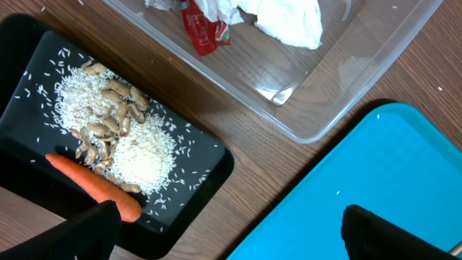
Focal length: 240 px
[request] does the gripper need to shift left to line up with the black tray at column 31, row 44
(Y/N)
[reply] Y
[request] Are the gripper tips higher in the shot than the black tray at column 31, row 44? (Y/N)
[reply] N
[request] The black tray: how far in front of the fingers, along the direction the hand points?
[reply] 199 millimeters
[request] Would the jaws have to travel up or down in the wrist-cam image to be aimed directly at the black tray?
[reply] up
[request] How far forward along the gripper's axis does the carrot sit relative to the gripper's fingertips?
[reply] 159 millimeters
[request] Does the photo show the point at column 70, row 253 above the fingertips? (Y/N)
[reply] N
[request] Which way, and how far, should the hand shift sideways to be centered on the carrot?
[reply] left: 165 millimeters
